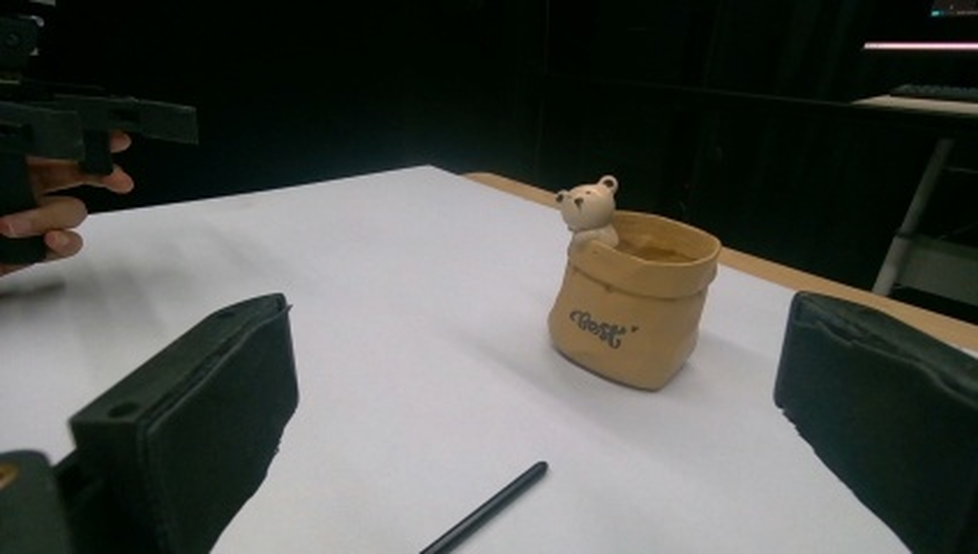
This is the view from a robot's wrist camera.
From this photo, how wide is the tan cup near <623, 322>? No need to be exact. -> 73 millimetres
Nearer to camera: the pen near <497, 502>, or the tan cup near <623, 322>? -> The pen
